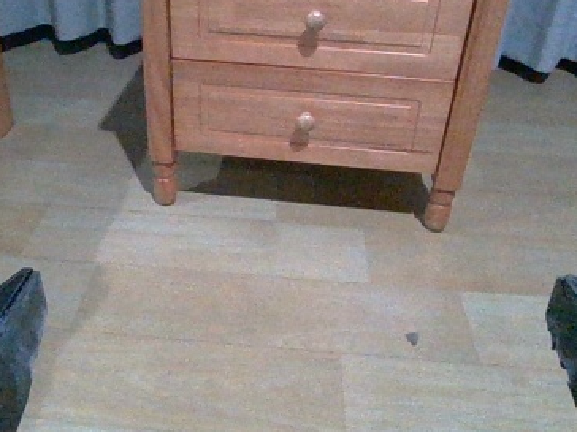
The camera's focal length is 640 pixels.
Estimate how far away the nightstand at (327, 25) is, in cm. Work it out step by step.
Physical span ≈ 43.0 cm
Edges: (142, 7), (496, 42)
Span in pixels = √((496 − 142)² + (42 − 7)²) = 356 px
Depth = focal length × physical span ÷ span in pixels = 640 × 43.0 ÷ 356 = 77.3 cm
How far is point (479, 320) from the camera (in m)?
0.787
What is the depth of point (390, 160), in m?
0.858
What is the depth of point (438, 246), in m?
0.911
